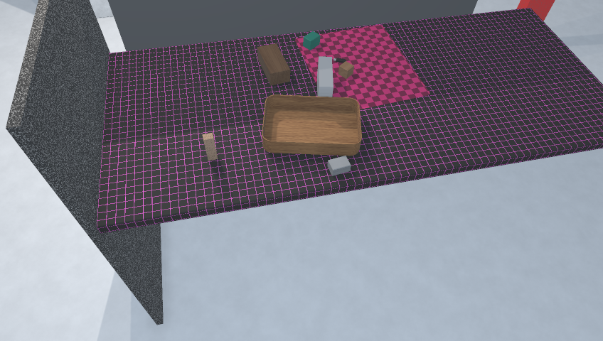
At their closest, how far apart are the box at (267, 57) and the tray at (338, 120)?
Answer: 8.2 centimeters
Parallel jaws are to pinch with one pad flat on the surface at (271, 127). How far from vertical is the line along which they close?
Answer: 0 degrees
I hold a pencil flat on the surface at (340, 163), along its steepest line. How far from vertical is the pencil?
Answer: 89 degrees
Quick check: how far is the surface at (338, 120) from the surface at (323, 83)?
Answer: 10.1 centimeters
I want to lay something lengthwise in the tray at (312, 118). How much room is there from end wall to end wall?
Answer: 23.4 centimeters
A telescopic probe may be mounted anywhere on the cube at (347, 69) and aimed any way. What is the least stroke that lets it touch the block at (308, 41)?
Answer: 12.6 centimeters
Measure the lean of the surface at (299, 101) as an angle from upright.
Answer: 0 degrees
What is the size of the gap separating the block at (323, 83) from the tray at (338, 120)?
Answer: 0.6 centimeters
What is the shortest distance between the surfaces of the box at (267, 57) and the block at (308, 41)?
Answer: 8.9 centimeters
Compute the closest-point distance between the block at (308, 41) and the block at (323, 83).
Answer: 11.6 centimeters
